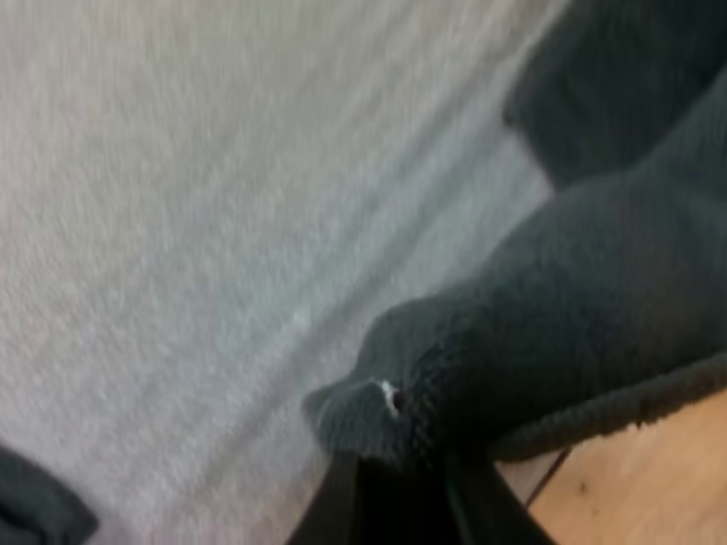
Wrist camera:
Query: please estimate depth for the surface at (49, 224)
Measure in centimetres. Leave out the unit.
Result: 43.8
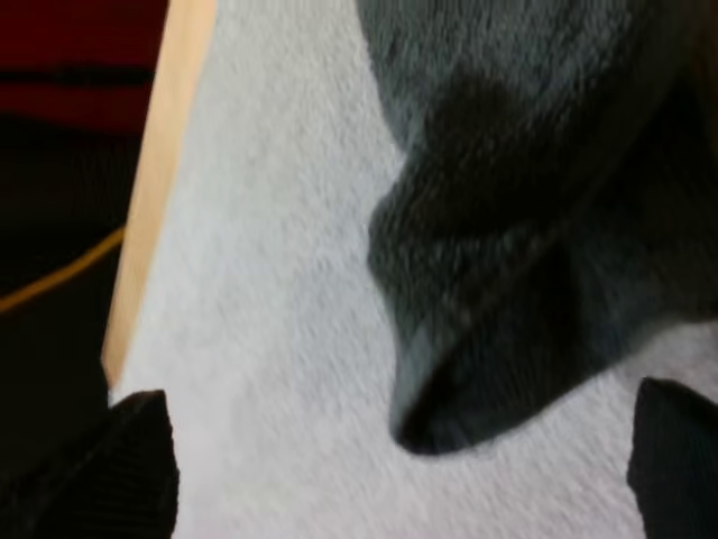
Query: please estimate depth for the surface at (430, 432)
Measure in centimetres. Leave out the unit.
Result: 15.3
